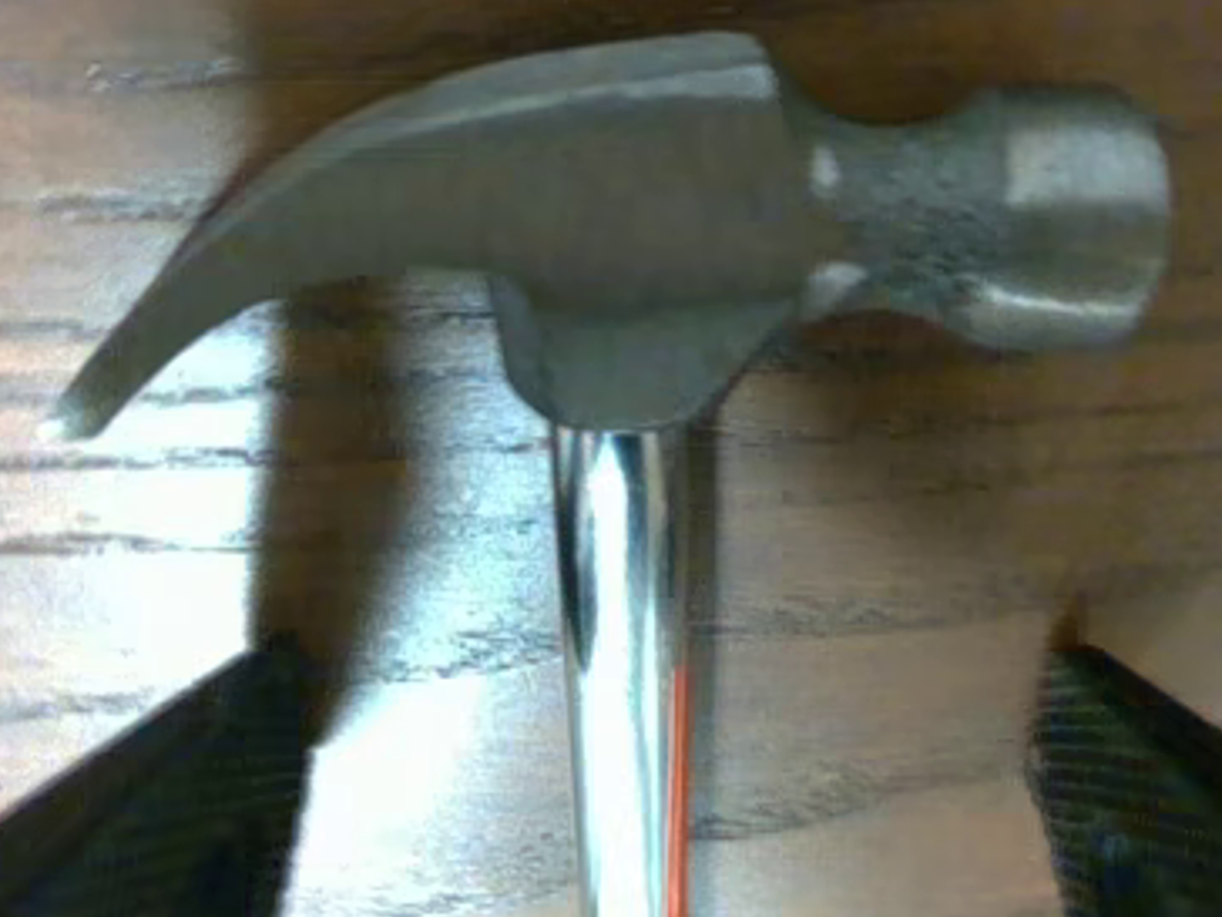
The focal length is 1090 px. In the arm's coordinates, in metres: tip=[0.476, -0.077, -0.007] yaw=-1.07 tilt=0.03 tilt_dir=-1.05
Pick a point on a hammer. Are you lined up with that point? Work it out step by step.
Hammer: pixel (686, 213)
Going straight down, the gripper lands at: (662, 737)
Error right in the picture: about 0.001 m
Error up in the picture: about 0.052 m
Picture right, in the arm's axes = (cos(yaw), sin(yaw)) = (cos(-1.07), sin(-1.07)) = (0.480, -0.877)
Picture up, in the arm's axes = (-sin(yaw), cos(yaw)) = (0.877, 0.480)
Move = error right * picture right + error up * picture up = 0.001 * (0.480, -0.877) + 0.052 * (0.877, 0.480) = (0.046, 0.024) m
Goal = tip + move = (0.476, -0.077) + (0.046, 0.024) = (0.522, -0.053) m
Length of the move = sqrt(0.046^2 + 0.024^2) = 0.052 m
Lined up (within 0.02 m)? 0.052 >= 0.02, so no
